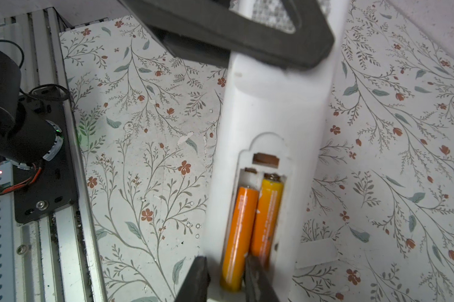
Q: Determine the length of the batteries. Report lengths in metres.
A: Around 0.045 m, longest side.
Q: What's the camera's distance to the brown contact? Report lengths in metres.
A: That's 0.094 m.
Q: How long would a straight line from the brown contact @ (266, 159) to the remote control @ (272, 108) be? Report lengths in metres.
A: Estimated: 0.022 m.
